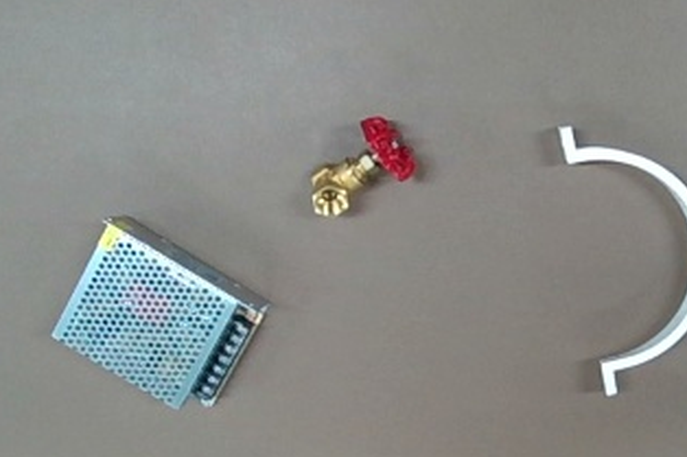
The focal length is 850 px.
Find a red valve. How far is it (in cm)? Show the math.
Pixel: (379, 132)
Edges: (368, 119), (409, 176)
Size in the image = sqrt((409 - 368)^2 + (176 - 119)^2) = 70 px
Actual size ≈ 4.8 cm
Distance = focal length * actual size / size in the image = 850 * 4.8 / 70 = 58.3 cm
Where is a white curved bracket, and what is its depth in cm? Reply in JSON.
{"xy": [578, 154], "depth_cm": 59.5}
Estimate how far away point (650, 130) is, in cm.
60.9
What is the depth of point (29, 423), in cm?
67.8
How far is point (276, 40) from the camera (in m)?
0.61
